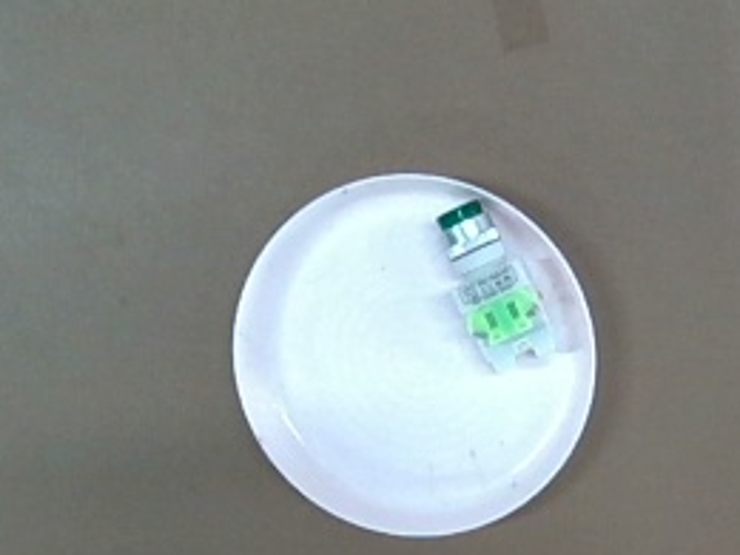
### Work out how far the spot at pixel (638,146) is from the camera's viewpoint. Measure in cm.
54.5

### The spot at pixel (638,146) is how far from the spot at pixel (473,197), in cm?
8.6

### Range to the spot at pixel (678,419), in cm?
54.8

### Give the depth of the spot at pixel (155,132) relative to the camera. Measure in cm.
60.2

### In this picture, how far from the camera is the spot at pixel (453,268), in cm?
56.9

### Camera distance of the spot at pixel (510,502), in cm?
56.1

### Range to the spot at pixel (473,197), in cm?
55.6

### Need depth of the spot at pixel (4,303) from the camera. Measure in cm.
62.9

